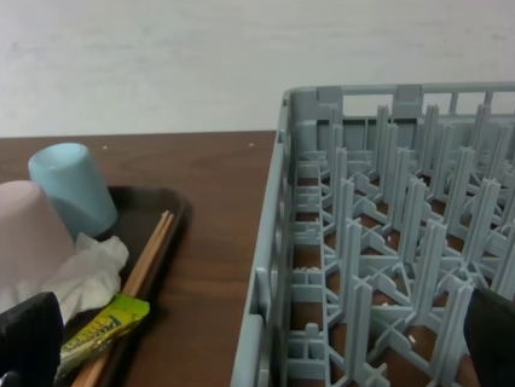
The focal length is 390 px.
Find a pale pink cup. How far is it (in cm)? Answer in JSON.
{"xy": [23, 241], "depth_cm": 31.2}
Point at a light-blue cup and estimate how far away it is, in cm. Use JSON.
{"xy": [64, 169], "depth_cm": 36.5}
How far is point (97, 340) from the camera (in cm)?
26.5
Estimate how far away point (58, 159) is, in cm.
37.6
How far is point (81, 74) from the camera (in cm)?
59.4
